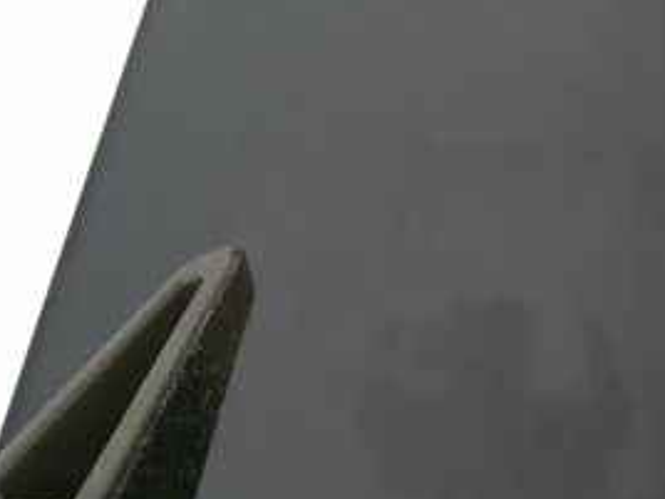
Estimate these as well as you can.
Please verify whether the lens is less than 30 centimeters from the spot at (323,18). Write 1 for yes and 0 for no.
0
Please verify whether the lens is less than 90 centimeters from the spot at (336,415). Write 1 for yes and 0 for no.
1
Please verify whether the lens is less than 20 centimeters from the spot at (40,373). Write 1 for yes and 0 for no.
0
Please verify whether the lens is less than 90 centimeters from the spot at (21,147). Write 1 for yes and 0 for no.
1
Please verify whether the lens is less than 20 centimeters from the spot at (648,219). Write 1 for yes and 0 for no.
0
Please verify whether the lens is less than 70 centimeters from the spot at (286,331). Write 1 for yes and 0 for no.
1
